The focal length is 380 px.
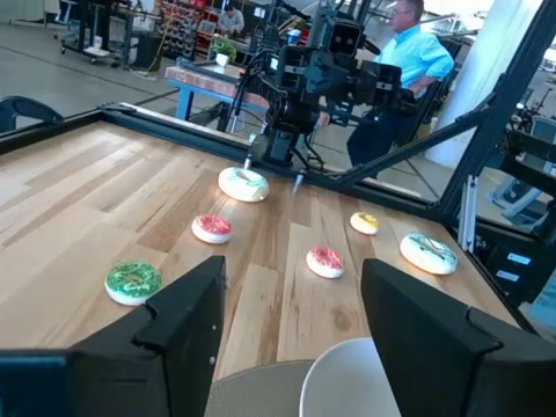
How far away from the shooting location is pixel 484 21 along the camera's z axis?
345.6 cm

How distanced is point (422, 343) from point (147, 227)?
41.1 centimetres

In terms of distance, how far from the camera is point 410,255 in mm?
577

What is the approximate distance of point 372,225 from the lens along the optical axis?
24.80 inches

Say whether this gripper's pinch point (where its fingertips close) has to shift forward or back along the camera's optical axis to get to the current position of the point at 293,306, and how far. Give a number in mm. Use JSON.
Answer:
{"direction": "forward", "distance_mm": 282}

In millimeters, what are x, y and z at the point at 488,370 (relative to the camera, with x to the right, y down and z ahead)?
(32, 25, 58)

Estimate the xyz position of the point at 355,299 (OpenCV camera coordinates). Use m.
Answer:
(0.089, 0.105, 0.436)

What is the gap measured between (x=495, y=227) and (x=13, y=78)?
13.692 ft

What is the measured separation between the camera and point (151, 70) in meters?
4.322

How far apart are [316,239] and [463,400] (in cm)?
48.7

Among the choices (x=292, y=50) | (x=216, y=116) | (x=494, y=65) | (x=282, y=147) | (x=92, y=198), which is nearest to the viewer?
(x=92, y=198)

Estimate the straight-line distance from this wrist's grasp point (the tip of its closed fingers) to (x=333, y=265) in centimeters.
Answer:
35.9

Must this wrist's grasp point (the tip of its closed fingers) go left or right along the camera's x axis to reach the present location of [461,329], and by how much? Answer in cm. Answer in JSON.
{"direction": "right", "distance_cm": 2.5}

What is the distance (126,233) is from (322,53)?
0.358 metres

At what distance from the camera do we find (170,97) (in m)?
4.062

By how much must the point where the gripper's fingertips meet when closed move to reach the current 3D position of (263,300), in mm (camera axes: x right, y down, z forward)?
(-22, 74, 275)

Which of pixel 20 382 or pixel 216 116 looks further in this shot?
pixel 216 116

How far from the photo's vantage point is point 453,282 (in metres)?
0.561

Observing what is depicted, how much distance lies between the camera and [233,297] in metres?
0.376

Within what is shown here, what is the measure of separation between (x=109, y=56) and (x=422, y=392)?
16.967 feet

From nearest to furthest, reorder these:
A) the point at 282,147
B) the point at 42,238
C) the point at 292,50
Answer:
the point at 42,238 → the point at 292,50 → the point at 282,147

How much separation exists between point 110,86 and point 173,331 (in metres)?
4.665

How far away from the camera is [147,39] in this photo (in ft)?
13.249

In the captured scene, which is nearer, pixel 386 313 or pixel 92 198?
pixel 386 313

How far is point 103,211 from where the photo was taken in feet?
1.464

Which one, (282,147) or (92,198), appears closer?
(92,198)

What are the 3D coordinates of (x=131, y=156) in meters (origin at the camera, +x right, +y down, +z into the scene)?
(-0.246, -0.087, 0.623)
